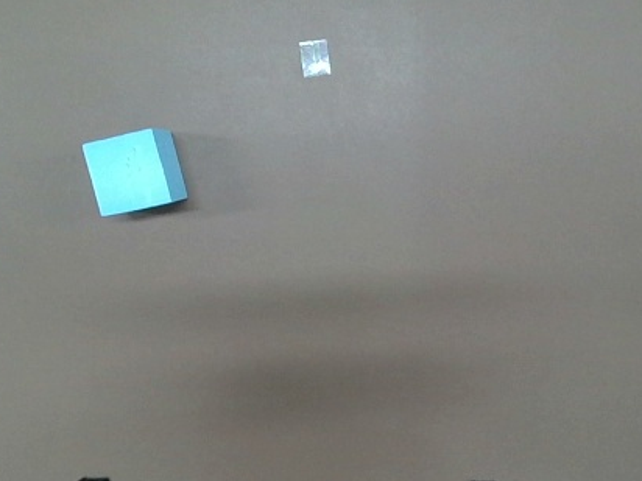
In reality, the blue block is 71 mm wide.
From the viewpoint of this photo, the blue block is 483 mm away.
